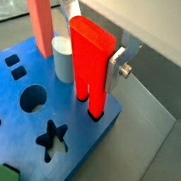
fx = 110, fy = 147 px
The distance of the matte blue board seen at (x=28, y=134) from the glossy red peg seen at (x=90, y=60) is about 11.8 cm.
From the look of it, the spot at (x=153, y=8) is 5.9 cm from the camera.
Between the glossy red peg seen at (x=90, y=60) and the matte blue board seen at (x=28, y=134), the greater distance from the camera belongs to the matte blue board.
